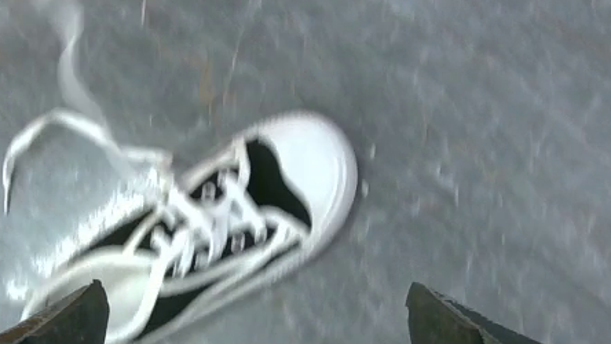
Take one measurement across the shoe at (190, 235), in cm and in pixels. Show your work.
Real size: about 8.2 cm
Edges: (165, 198), (234, 299)
Apparent size = sqrt((234 - 165)^2 + (299 - 198)^2) = 122 px
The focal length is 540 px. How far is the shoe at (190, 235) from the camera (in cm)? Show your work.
Depth = focal length * real size / apparent size = 540 * 8.2 / 122 = 36.3 cm
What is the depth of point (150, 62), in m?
0.410
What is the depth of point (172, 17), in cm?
41.0
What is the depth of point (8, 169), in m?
0.413
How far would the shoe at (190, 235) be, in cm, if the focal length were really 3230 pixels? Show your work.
Depth = focal length * real size / apparent size = 3230 * 8.2 / 122 = 217.1 cm
